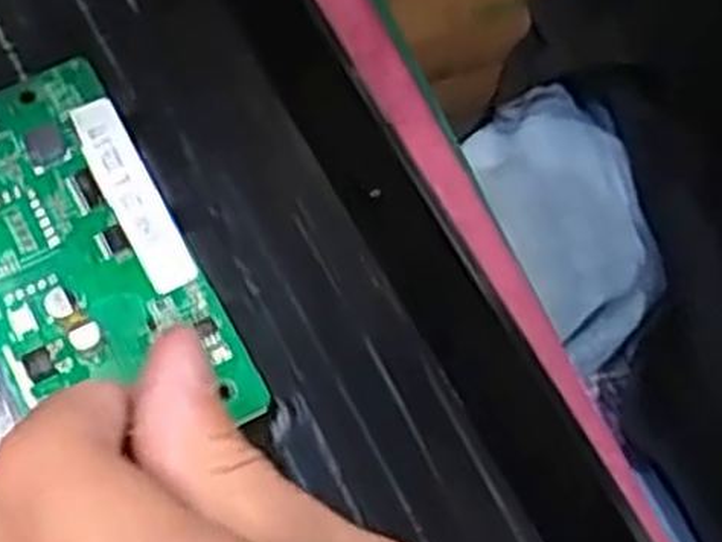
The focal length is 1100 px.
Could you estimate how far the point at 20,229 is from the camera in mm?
239

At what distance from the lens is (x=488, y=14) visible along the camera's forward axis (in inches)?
36.71

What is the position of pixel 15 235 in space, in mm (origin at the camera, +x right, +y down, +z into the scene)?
(-76, -8, 238)

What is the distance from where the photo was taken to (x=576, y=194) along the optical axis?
43.5 cm

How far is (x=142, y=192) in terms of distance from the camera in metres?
0.244

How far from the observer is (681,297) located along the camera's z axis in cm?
41.7

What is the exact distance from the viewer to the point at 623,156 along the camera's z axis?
1.441 feet

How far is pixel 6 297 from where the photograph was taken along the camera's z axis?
9.16 inches

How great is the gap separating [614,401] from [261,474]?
298 mm

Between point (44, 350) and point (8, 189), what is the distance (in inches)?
1.55

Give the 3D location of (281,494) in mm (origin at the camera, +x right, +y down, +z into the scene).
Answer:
(-13, 35, 172)

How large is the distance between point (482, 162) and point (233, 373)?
0.836 ft

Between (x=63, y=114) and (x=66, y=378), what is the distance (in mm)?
62

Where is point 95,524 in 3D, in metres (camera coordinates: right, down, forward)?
(-0.034, 0.033, 0.140)

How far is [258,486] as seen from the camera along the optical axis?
17.2 centimetres

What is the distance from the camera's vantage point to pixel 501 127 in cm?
48.4
